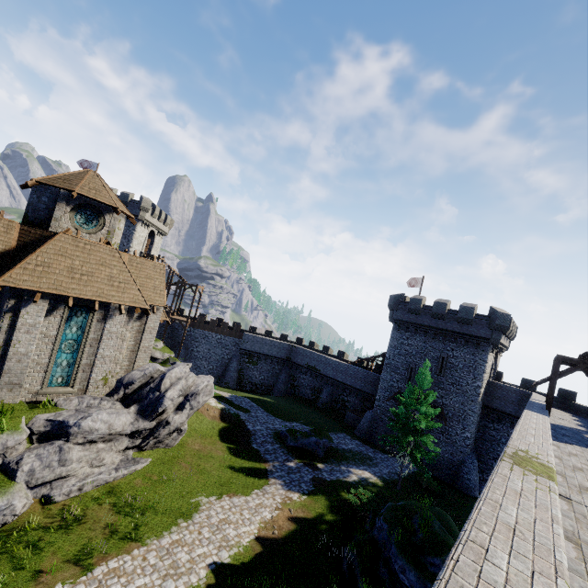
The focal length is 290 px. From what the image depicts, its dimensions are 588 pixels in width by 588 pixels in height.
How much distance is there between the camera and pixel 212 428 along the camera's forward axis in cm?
2475

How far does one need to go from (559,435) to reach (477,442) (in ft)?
52.8

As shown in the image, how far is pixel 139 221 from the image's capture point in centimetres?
4400

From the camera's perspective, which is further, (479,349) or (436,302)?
(436,302)

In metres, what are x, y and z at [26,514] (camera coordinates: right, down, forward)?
(-11.76, 9.66, 12.91)

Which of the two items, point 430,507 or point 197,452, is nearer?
point 430,507

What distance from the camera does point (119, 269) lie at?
18.4 meters

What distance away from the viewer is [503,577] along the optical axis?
2953 millimetres

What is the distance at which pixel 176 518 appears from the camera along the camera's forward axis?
50.8 ft

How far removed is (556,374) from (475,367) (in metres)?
12.1

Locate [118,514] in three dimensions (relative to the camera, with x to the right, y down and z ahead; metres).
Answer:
(-8.67, 10.90, 14.56)

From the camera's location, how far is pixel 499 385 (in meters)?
29.2

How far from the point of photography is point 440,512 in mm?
18609

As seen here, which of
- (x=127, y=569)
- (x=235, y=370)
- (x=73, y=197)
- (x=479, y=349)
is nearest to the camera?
(x=127, y=569)

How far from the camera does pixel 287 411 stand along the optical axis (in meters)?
35.7

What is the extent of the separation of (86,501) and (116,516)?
1.68 metres

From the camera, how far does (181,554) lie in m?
13.5

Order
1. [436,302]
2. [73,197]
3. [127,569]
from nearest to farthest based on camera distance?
[127,569] → [73,197] → [436,302]

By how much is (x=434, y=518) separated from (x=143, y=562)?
46.6 ft

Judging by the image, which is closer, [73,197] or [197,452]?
[73,197]

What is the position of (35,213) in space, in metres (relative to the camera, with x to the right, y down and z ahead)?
(-15.93, -4.95, 18.11)

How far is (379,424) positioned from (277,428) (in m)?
12.2

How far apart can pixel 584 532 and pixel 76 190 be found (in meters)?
25.7
